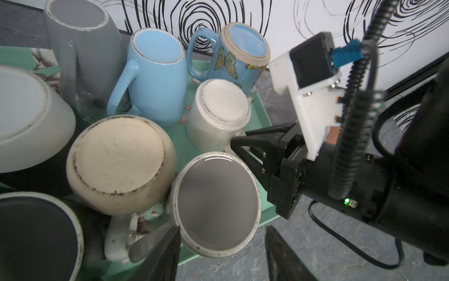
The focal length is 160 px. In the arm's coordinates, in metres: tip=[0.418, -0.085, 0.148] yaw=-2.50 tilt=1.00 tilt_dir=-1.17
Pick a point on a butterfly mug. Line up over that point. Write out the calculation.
Butterfly mug: pixel (240, 48)
Spot straight below the gripper: (209, 233)
Gap right in the image ≈ 0.036 m
Gap up in the image ≈ 0.212 m
Image right, in the arm's axes = (cos(yaw), sin(yaw)) = (cos(-2.50), sin(-2.50)) = (-0.801, -0.598)
Image up, in the arm's axes = (-sin(yaw), cos(yaw)) = (0.598, -0.801)
Move = gap right × image right + gap up × image up = 0.036 × (-0.801, -0.598) + 0.212 × (0.598, -0.801) = (0.098, -0.191) m
Target = tip + move = (0.418, -0.085) + (0.098, -0.191) = (0.516, -0.276) m
Length of the move = √(0.098² + (-0.191)²) = 0.215 m
Lined up before moving (within 0.02 m)? 0.215 ≥ 0.02, so no
